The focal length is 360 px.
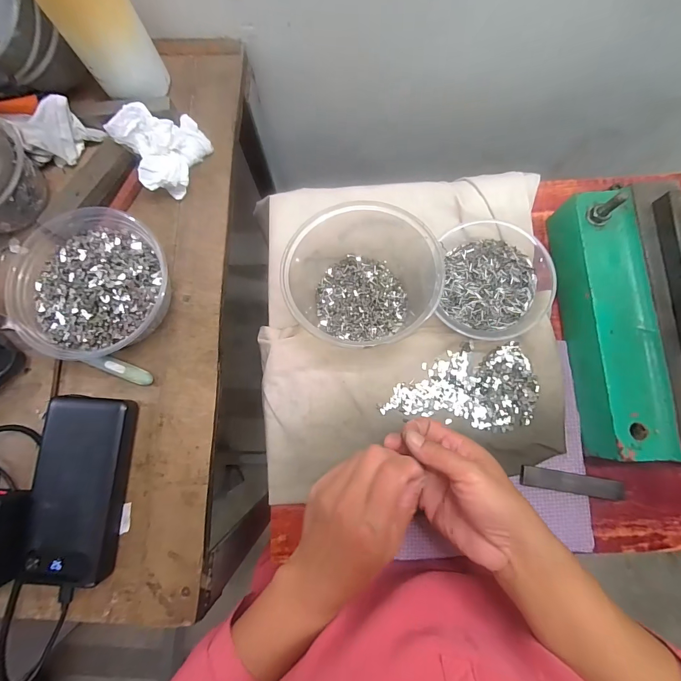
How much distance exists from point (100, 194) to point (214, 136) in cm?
13.4

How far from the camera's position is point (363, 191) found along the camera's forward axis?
43.4cm

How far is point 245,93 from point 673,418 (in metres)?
0.554

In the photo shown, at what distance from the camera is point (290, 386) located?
1.247 feet

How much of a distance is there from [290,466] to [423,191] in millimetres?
343

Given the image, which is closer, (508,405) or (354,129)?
(508,405)

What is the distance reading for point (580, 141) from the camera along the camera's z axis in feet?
1.981

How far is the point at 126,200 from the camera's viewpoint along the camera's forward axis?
0.381m

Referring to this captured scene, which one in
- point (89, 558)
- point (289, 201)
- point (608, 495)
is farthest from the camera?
point (289, 201)

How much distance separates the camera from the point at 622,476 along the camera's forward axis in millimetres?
360

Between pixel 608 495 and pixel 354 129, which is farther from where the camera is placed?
pixel 354 129

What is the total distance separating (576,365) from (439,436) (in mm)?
174

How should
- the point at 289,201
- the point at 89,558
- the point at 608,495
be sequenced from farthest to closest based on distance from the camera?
the point at 289,201 > the point at 608,495 > the point at 89,558

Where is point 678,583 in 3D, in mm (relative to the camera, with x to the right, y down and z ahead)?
(955, 686, 1019)

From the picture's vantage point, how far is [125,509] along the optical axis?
33.3 cm

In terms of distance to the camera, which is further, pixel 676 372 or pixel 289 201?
pixel 289 201

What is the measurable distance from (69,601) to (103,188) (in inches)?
15.31

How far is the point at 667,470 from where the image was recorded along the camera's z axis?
36.1cm

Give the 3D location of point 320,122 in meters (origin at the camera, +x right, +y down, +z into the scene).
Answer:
(-0.032, -0.342, 0.567)

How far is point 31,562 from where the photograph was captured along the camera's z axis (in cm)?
30.5

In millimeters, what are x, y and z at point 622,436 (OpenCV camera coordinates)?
(247, 84, 317)

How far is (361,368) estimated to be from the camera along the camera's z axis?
37.8 centimetres

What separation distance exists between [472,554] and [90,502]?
0.320m
